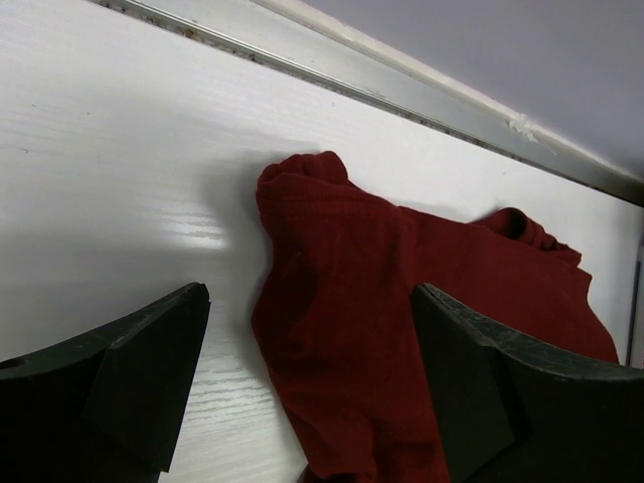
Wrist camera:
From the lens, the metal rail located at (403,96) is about 0.230 m away.
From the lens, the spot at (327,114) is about 0.183 m away.
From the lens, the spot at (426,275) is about 0.211 m away.
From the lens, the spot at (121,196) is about 0.135 m away.
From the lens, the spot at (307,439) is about 0.173 m away.
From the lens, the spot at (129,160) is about 0.135 m away.
